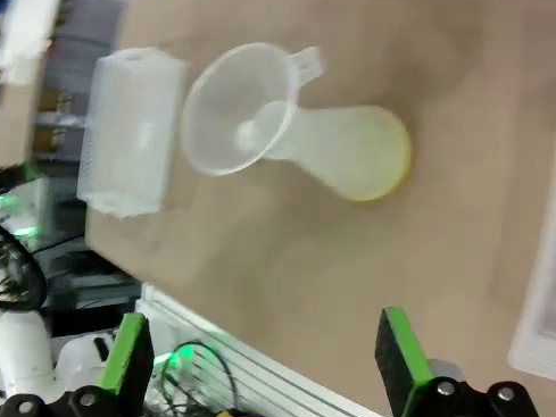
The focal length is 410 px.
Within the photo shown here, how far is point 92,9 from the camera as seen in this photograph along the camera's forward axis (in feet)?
10.191

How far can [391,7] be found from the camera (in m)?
0.435

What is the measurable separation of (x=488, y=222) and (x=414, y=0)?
259 millimetres

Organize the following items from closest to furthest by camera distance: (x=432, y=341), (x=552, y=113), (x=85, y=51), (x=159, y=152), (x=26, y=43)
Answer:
(x=552, y=113)
(x=432, y=341)
(x=159, y=152)
(x=26, y=43)
(x=85, y=51)

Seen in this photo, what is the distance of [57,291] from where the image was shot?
5.648ft

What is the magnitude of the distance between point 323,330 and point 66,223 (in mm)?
1657

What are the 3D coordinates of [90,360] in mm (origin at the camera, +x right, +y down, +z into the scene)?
(-377, 312, 738)

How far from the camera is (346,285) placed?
0.467 metres

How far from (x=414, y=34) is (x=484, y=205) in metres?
0.202

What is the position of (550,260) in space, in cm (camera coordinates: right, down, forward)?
(25.5, 4.8, 32.4)

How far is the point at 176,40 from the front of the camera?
70.6 centimetres

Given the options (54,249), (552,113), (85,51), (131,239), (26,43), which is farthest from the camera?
(85,51)

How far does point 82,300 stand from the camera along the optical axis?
1.807 m

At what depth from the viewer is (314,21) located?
0.506 m

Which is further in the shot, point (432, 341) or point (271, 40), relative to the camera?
point (271, 40)

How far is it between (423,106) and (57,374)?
799 mm

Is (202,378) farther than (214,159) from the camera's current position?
Yes

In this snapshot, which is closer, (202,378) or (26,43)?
(202,378)

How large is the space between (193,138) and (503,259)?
303 millimetres

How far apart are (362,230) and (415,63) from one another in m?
0.196

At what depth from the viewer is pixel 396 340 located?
0.374ft

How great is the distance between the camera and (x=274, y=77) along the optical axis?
0.985 ft

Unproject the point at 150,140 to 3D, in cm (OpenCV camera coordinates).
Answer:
(-21.7, -11.7, 67.5)
